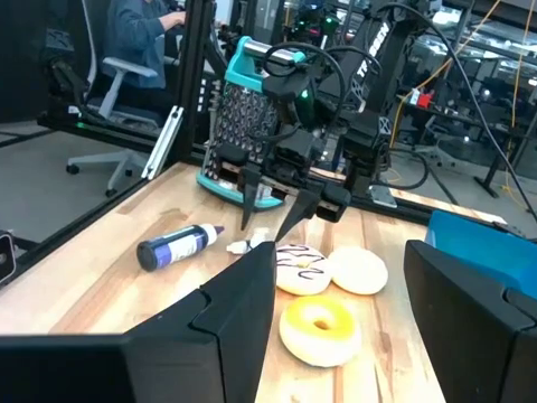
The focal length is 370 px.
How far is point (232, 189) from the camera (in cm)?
59.9
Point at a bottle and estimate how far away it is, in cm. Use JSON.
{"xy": [173, 246], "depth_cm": 41.2}
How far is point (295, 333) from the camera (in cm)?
34.3
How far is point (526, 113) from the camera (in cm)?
450.7
